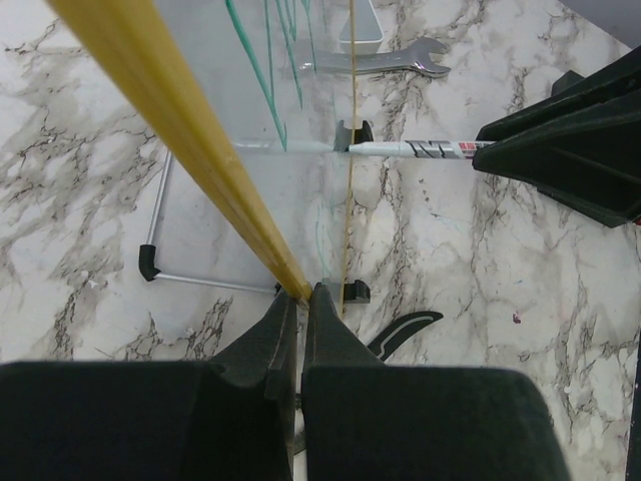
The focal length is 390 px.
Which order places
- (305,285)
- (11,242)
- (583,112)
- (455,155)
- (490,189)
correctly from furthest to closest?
(490,189)
(11,242)
(455,155)
(583,112)
(305,285)

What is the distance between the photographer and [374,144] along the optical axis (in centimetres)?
22.6

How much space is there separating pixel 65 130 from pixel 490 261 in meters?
0.378

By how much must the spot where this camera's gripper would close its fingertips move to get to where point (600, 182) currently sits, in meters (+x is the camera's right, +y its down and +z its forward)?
(0.147, -0.050, 0.047)

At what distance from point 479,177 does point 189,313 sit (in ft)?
0.991

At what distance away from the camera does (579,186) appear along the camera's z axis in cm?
20.3

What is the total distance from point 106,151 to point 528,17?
1.708 ft

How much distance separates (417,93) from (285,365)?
0.386m

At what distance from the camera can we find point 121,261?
0.283 metres

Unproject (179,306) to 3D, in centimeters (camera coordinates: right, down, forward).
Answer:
(-10.5, 4.4, 28.5)

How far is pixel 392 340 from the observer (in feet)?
1.026

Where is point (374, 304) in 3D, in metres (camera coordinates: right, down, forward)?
(0.042, 0.049, 0.326)

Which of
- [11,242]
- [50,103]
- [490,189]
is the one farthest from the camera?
[490,189]

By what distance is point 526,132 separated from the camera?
0.196 metres

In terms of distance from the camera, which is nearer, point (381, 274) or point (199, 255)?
point (199, 255)

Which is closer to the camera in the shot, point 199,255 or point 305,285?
point 305,285

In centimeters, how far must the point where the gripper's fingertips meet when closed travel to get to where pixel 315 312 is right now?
3.6

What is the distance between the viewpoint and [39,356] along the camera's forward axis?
253 mm

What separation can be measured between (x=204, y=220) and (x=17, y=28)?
0.713 feet

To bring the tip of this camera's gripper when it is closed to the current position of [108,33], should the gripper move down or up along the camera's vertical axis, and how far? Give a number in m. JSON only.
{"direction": "up", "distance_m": 0.044}

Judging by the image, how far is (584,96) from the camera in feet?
0.616

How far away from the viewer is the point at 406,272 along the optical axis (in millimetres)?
343

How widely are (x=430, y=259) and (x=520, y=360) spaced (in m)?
0.121

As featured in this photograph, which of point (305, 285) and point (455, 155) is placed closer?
point (305, 285)

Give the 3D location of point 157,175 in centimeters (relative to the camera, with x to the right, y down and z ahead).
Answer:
(-13.1, -5.5, 30.9)

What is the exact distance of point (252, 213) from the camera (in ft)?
0.265

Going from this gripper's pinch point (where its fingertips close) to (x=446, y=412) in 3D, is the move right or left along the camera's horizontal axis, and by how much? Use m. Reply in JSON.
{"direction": "right", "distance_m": 0.017}
